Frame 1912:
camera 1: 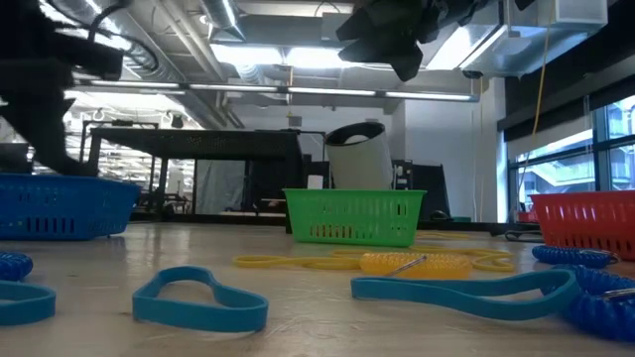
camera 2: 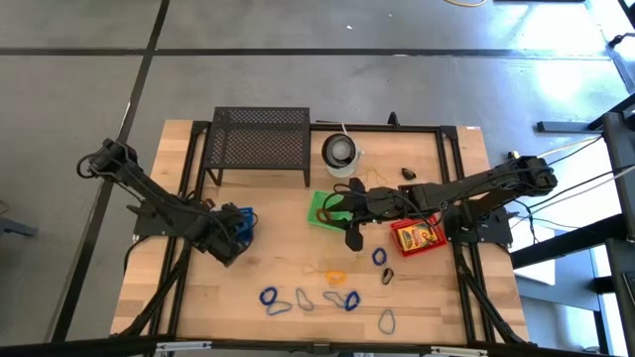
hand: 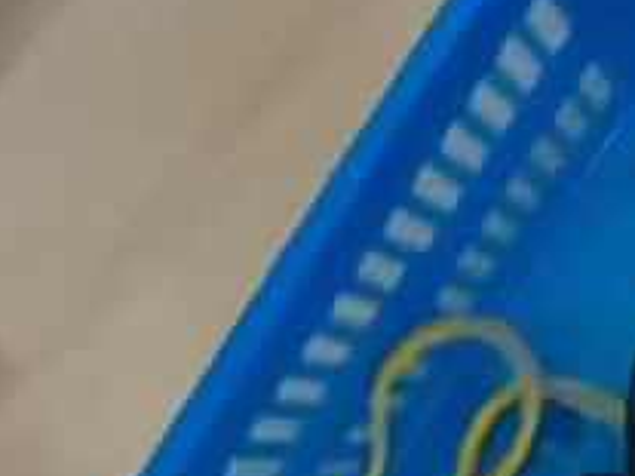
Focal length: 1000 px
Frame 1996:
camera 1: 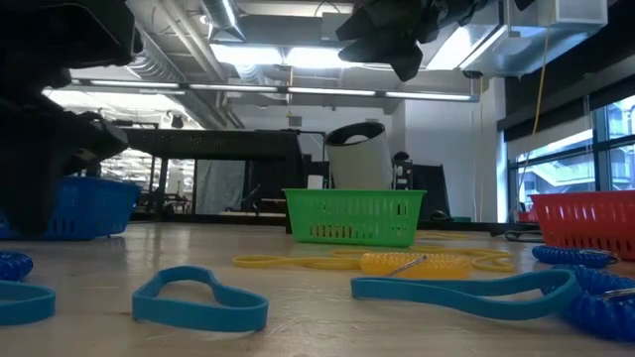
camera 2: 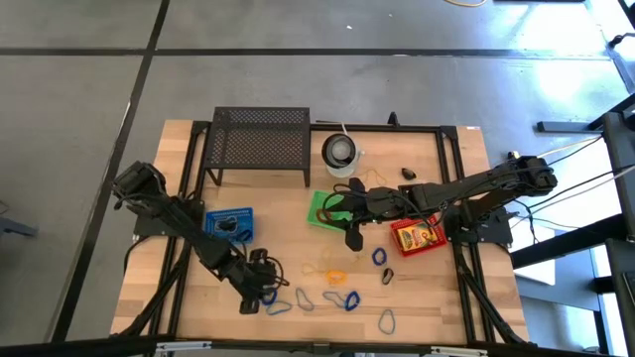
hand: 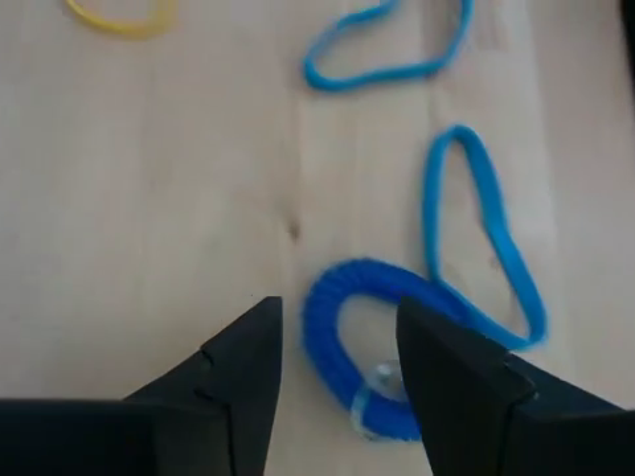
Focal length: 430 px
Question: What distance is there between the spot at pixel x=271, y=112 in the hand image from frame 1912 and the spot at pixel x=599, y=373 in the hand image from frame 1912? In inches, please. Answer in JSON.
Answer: {"result_in": 3.2}

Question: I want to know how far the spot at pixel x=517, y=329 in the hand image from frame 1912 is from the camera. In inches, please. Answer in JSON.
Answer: {"result_in": 6.7}

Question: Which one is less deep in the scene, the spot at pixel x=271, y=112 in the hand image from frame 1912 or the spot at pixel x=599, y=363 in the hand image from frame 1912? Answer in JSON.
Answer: {"result": "spot at pixel x=599, y=363 in the hand image from frame 1912"}

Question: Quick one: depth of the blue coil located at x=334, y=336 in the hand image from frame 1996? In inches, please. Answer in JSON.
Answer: {"result_in": 4.9}

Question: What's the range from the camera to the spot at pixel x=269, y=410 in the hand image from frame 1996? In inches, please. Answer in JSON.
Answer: {"result_in": 3.3}

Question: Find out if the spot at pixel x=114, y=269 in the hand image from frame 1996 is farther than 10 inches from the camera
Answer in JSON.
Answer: {"result": false}

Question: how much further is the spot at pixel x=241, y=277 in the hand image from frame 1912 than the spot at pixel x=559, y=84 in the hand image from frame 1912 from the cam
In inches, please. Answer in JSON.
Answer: {"result_in": 2.0}

